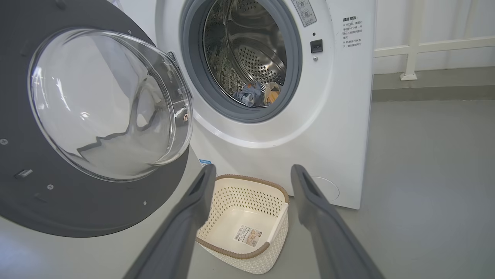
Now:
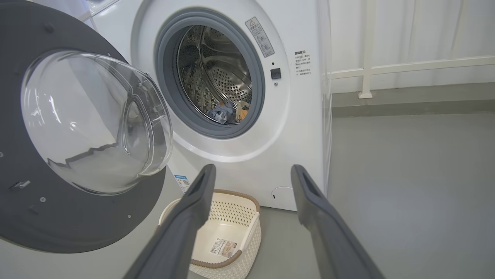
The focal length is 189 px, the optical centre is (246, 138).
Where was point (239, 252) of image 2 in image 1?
[267, 244]
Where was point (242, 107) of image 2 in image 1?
[271, 88]
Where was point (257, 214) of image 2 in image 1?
[286, 204]
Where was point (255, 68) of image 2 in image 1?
[292, 40]
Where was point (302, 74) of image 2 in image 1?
[351, 45]
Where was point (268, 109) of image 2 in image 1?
[304, 89]
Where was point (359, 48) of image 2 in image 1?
[405, 22]
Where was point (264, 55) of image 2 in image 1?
[304, 25]
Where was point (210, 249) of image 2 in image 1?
[234, 236]
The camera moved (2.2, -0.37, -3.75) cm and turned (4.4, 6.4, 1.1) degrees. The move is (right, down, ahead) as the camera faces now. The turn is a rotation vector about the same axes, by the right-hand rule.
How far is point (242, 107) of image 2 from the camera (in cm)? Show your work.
Same point in image 1: (271, 88)
Lens distortion: small
Corrected for the turn = (271, 88) rotated by (-4.4, -6.4, -1.1) degrees = (249, 103)
Parallax in x = 249 - 242 = 7 px, too small to triangulate
Depth by eye ≈ 63.9 cm
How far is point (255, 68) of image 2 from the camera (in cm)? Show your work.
Same point in image 1: (292, 40)
Lens distortion: small
Corrected for the turn = (292, 40) rotated by (-4.4, -6.4, -1.1) degrees = (267, 59)
Parallax in x = 267 - 255 = 12 px
Pixels from centre = 267 - 246 = 21 px
Depth = (focal length * move right - pixels from centre * move ahead) / parallax = (189 * 2.2 - 21 * (-3.75)) / 12 = (415.8 - (-78.75)) / 12 = 494.55 / 12 = 41.2 cm
